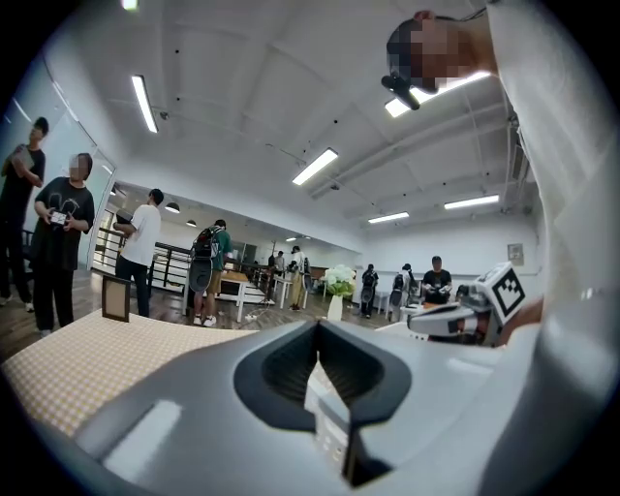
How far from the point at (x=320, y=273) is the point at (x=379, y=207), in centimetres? Approximately 302.2 centimetres
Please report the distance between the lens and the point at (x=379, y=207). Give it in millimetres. Approximately 4065 millimetres
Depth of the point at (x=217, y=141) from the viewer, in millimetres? Approximately 2663 millimetres
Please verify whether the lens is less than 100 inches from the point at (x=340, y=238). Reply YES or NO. NO
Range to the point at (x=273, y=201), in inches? Approximately 144.0 inches
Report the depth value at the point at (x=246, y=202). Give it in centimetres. Approximately 327.7 centimetres
